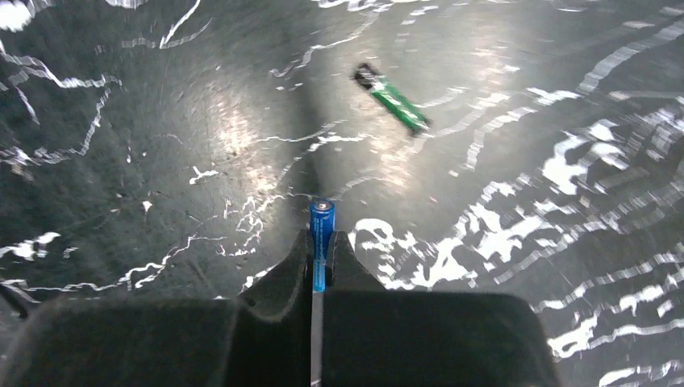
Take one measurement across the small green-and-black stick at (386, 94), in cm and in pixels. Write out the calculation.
Real span ≈ 4.7 cm
Opposite edges: (356, 66), (425, 130)
Span in pixels = √((425 − 356)² + (130 − 66)²) = 94 px
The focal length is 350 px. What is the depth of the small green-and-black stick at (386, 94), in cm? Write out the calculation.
Depth = focal length × real span / span in pixels = 350 × 4.7 / 94 = 17.5 cm
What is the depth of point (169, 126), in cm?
17.1
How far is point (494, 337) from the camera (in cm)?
3.2
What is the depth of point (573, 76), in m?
0.177
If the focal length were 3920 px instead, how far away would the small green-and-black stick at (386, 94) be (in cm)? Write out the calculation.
Depth = focal length × real span / span in pixels = 3920 × 4.7 / 94 = 196.0 cm
